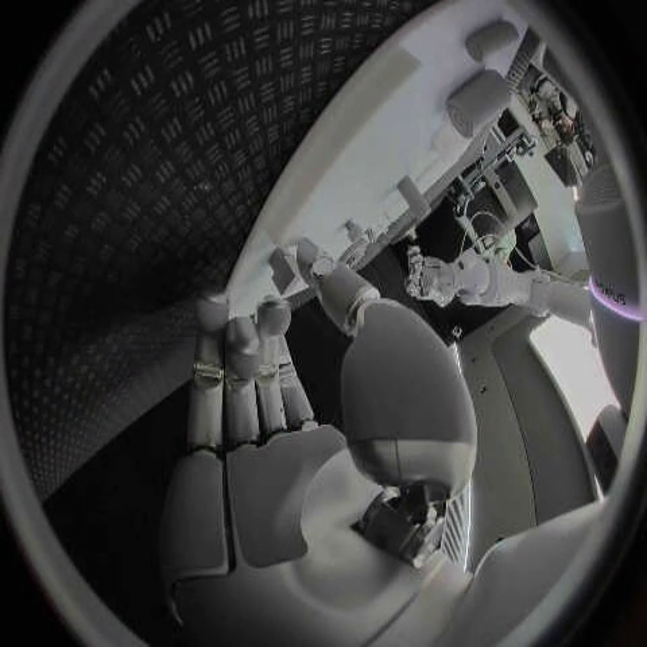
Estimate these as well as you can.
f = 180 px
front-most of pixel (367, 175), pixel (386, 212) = pixel (367, 175)
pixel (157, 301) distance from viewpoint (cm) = 7.6
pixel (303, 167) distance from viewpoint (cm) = 7.3
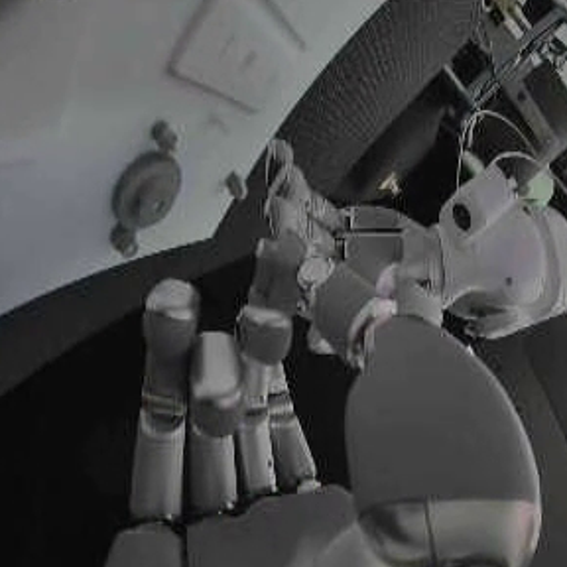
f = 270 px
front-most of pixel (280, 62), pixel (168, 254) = pixel (280, 62)
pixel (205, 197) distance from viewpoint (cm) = 29.3
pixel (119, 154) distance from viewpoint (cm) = 16.1
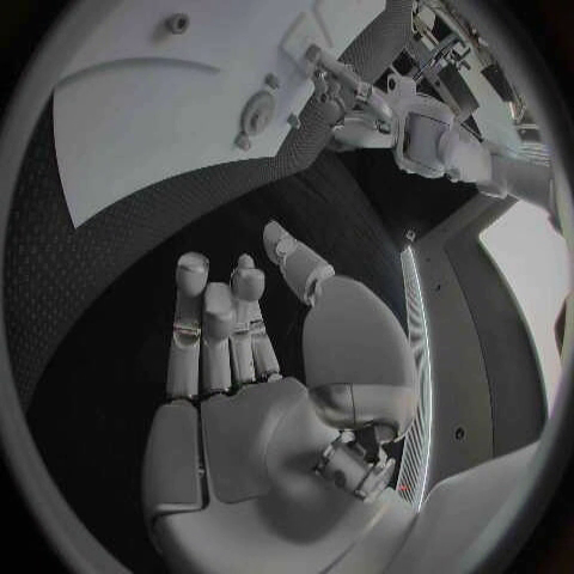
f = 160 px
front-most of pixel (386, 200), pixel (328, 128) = pixel (328, 128)
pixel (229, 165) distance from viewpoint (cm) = 24.2
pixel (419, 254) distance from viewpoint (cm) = 239.2
